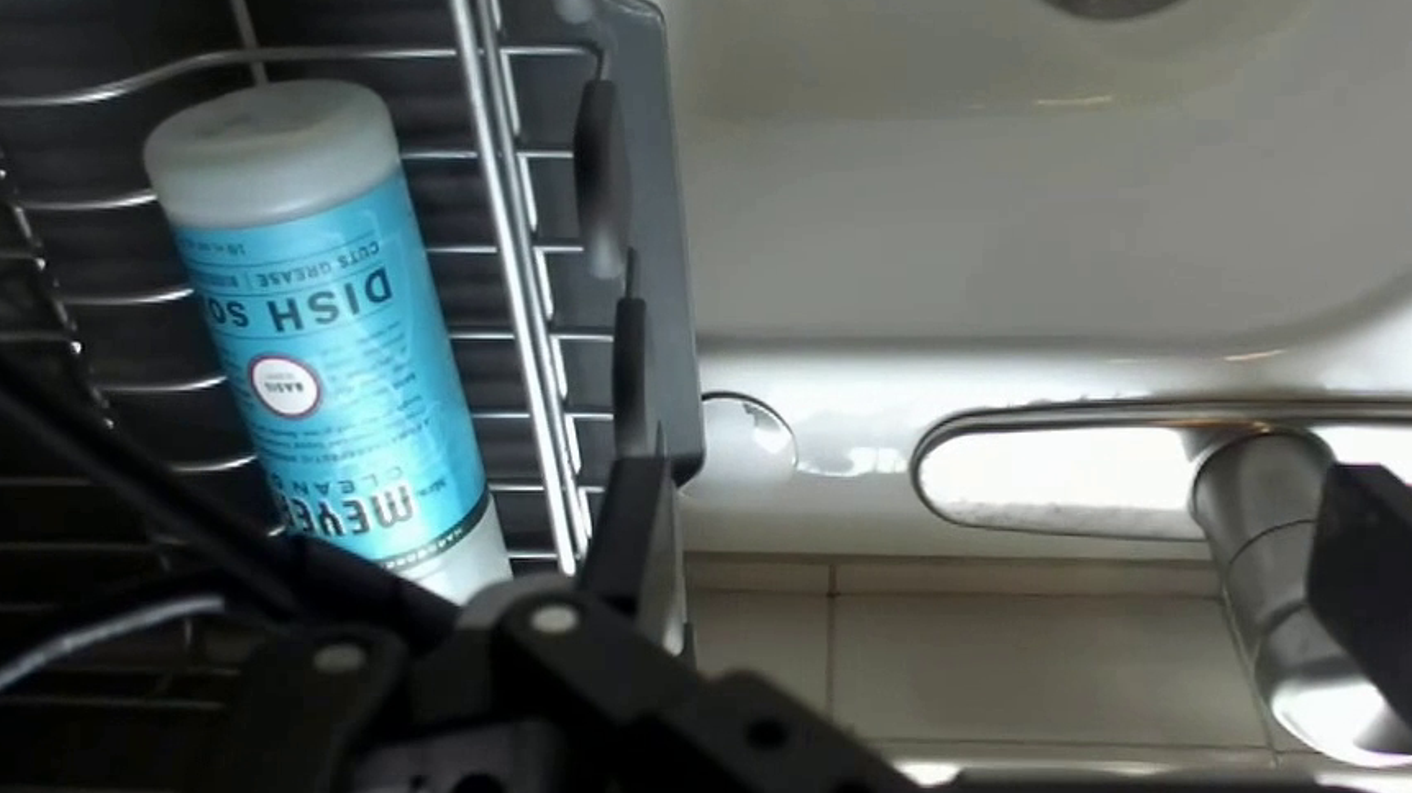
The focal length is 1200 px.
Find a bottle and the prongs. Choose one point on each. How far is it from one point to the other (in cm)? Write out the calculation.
Bottle: pixel (340, 343), depth ≈ 32.2 cm
Prongs: pixel (601, 181), depth ≈ 29.9 cm
Gap across the image ≈ 8.3 cm
Depth gap = 32.2 − 29.9 = 2.3 cm
Straight-line distance = √(gap across the image² + depth gap²) = √(8.3² + 2.3²) = 8.6 cm
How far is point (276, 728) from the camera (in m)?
0.10
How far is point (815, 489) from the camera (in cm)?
47.1
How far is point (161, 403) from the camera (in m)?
0.41
